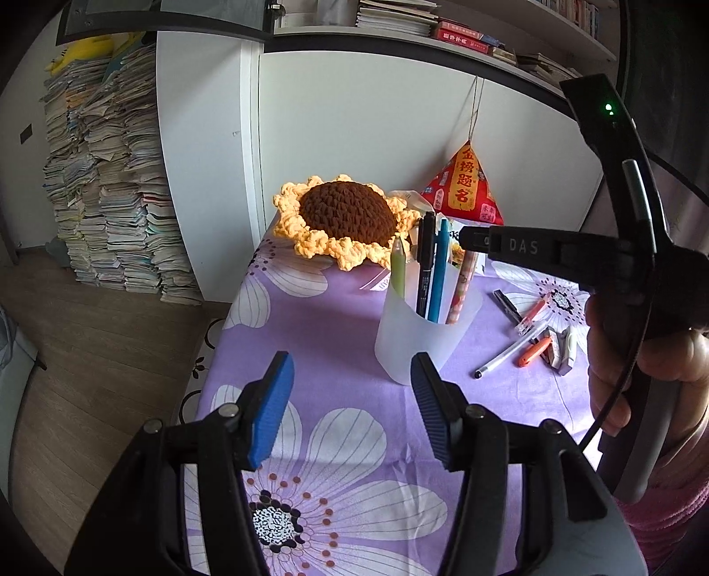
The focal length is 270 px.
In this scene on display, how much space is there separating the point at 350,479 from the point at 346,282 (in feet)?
0.74

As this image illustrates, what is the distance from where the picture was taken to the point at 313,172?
0.63m

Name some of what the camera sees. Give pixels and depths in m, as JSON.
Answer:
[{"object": "blue pen", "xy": [439, 275], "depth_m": 0.221}, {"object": "cup", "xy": [426, 328], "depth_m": 0.183}]

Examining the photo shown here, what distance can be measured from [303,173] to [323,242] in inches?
16.30

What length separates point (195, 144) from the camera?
492mm

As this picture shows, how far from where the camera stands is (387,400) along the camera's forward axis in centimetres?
22.8

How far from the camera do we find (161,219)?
0.72 meters

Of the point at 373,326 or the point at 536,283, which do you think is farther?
the point at 536,283

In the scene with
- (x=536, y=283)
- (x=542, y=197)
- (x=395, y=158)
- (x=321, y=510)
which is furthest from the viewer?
(x=542, y=197)

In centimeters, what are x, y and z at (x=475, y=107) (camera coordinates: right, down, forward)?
(28.9, -44.0, 50.1)

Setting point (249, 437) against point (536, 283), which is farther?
point (536, 283)

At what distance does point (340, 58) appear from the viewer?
1.419ft

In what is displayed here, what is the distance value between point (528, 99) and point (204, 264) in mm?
1041

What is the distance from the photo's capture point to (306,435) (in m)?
0.20

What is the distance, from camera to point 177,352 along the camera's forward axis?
0.77 m

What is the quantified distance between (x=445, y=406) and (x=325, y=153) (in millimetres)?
647

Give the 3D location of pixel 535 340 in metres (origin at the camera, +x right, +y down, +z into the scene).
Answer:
(0.228, 0.065, 0.286)

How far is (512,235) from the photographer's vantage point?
102mm
